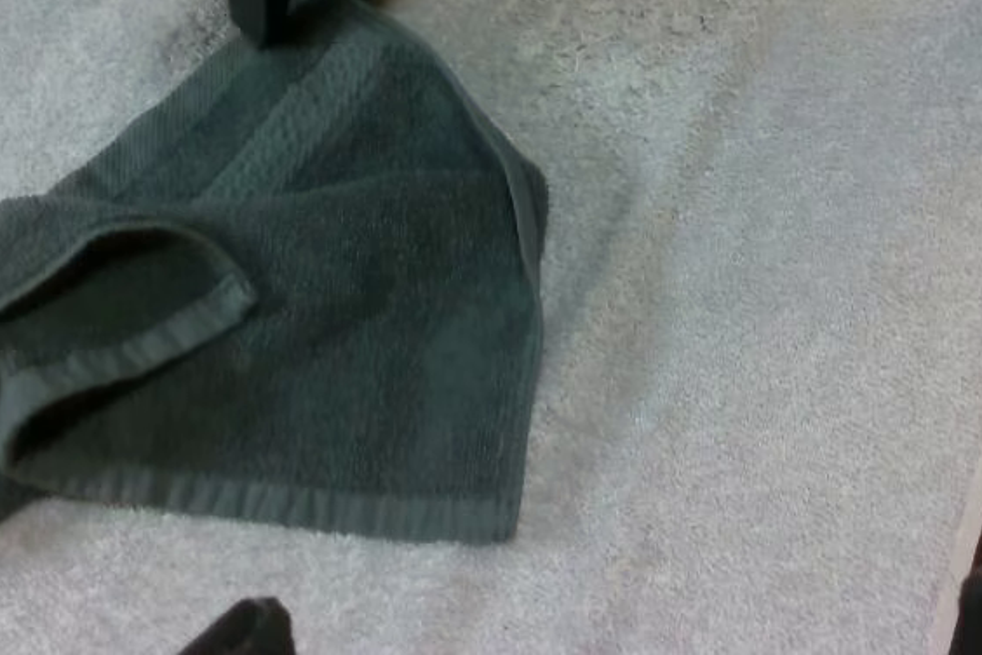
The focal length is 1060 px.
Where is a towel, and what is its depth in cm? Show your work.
Location: (340, 291)
Edge pixels: (256, 519), (274, 51)
Size in the image = √((274 − 256)² + (519 − 51)²) = 468 px
Physical size ≈ 15.0 cm
Depth = focal length × physical size ÷ size in the image = 1060 × 15.0 ÷ 468 = 34.0 cm
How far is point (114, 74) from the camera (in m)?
0.35
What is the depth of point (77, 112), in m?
0.35
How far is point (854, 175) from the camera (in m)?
0.34
